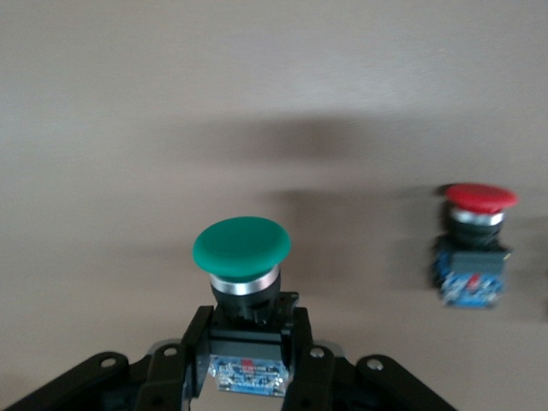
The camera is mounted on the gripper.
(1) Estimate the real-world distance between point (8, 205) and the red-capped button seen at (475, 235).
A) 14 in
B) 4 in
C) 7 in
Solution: A
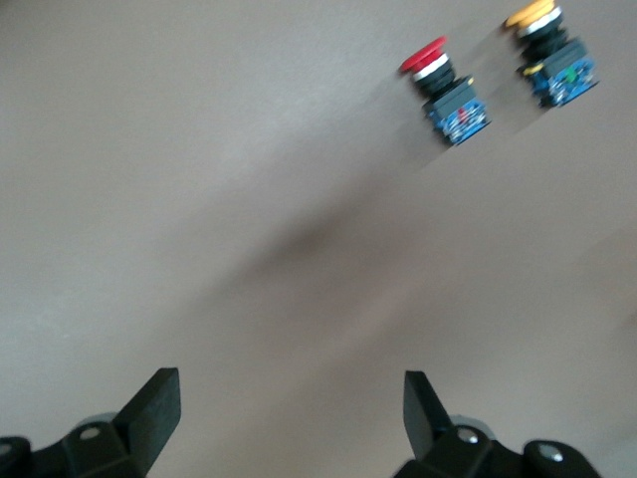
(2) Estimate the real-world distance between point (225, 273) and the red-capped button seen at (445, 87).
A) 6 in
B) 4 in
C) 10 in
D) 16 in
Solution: C
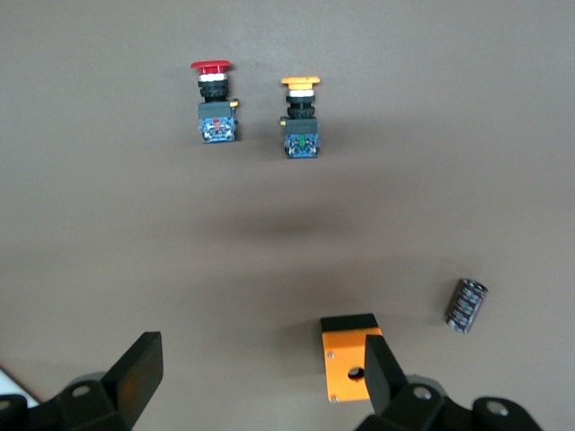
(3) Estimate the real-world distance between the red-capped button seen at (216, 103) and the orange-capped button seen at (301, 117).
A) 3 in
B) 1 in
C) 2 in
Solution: A
